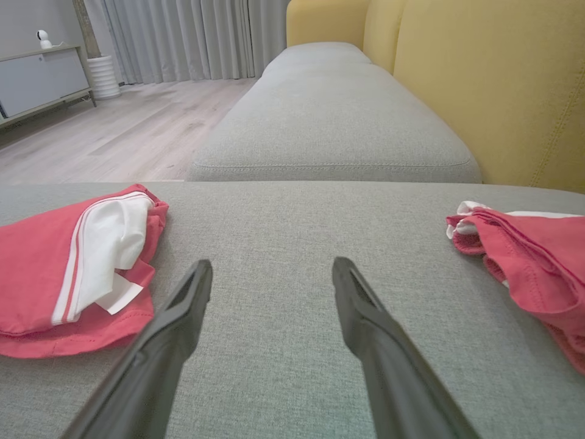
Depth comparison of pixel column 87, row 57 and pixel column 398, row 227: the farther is pixel column 87, row 57.
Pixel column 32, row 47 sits 2291 millimetres from the camera.
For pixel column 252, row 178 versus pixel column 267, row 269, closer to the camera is pixel column 267, row 269.
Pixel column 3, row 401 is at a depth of 149 millimetres.
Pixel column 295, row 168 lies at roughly 536 millimetres from the camera.
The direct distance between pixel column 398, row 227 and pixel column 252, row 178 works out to 319 millimetres.
